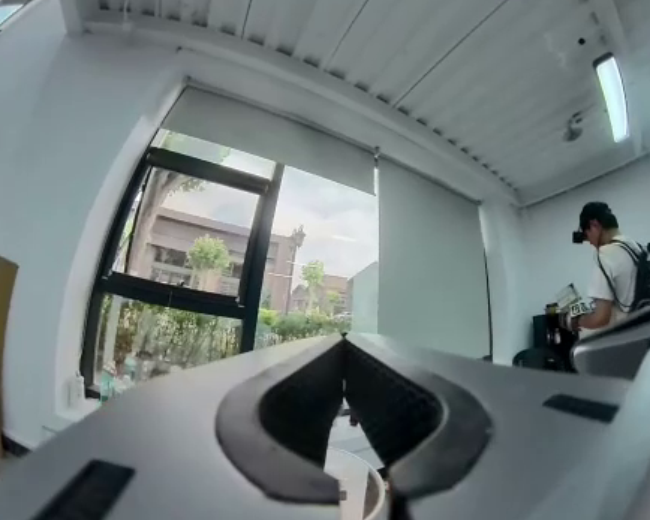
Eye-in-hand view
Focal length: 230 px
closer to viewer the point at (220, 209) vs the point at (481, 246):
point at (220, 209)
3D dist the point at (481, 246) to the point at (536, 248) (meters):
1.16
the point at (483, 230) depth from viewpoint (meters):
2.48
